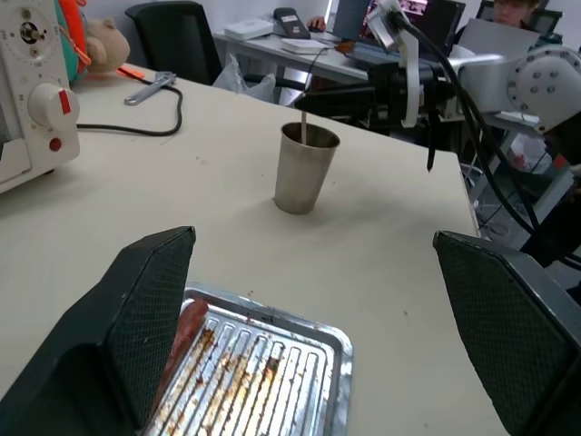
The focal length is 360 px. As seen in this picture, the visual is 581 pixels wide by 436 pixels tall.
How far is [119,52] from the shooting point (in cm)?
57.8

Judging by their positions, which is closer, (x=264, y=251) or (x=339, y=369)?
(x=339, y=369)

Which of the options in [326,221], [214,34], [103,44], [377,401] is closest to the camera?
[377,401]

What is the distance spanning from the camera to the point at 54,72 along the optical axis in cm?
29.0

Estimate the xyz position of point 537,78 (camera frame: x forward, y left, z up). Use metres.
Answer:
(0.311, -0.223, 0.125)

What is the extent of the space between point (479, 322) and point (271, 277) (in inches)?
9.31

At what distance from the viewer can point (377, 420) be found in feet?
0.714

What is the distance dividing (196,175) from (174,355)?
238mm

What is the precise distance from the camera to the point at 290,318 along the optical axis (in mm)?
260

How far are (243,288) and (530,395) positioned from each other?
0.792 feet

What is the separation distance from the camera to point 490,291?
75 mm

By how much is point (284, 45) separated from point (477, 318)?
134.2 cm

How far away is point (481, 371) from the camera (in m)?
0.077

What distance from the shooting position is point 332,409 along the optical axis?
0.216m

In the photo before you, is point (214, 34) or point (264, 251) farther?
point (214, 34)

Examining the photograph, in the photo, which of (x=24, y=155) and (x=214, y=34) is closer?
(x=24, y=155)

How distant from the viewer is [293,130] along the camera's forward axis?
0.371 metres

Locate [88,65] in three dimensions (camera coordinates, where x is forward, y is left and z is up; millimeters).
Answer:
(562, 315, 245)

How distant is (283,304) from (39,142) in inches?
9.73

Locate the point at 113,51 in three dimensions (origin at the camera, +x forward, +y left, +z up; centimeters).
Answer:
(56.8, 27.9, 27.0)

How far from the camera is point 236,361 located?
23.3cm

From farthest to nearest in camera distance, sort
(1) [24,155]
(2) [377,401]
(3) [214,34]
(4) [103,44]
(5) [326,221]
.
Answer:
(3) [214,34] > (4) [103,44] > (5) [326,221] > (1) [24,155] > (2) [377,401]

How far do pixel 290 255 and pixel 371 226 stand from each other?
0.112 meters
